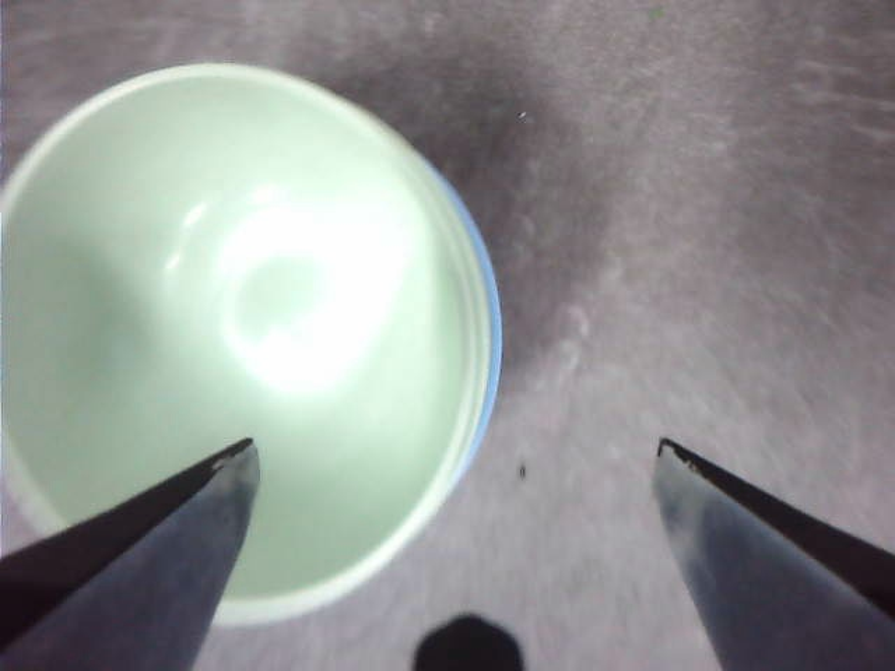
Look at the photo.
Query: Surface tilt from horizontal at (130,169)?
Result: 69°
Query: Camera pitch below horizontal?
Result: 77°
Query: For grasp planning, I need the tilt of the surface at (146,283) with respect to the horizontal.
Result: 69°
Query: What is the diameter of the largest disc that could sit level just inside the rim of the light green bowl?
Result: 0.130 m
